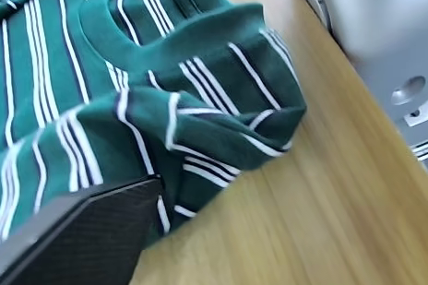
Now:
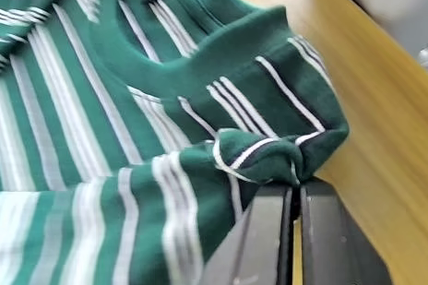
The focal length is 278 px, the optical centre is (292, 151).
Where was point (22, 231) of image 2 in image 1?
out of view
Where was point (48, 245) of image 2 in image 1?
out of view
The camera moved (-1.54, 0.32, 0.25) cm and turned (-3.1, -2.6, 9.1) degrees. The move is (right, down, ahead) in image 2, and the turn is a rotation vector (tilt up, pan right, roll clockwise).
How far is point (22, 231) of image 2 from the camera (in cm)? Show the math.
In image 1: out of view, so can't triangulate
Depth by eye ~ 11.4 cm
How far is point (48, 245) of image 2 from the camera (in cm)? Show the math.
In image 1: out of view, so can't triangulate
Depth by eye ~ 11.1 cm
